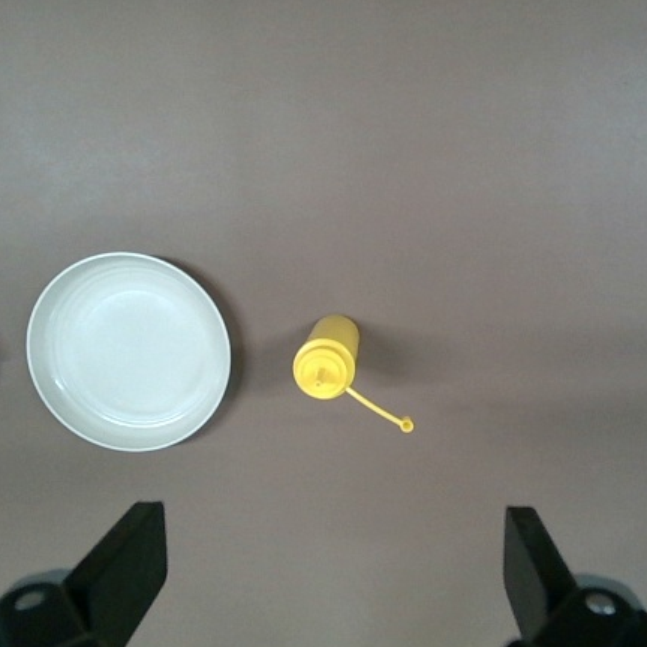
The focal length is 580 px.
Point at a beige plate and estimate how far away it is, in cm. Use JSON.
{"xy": [129, 352], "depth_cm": 58.3}
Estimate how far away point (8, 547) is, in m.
0.62
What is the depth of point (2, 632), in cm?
9.8
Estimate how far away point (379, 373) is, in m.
0.59
